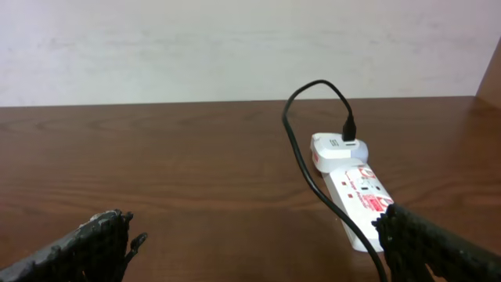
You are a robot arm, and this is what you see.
- Could you estimate how far the white adapter is from the fingertips of the gripper (cm)? Number only.
= 24.3
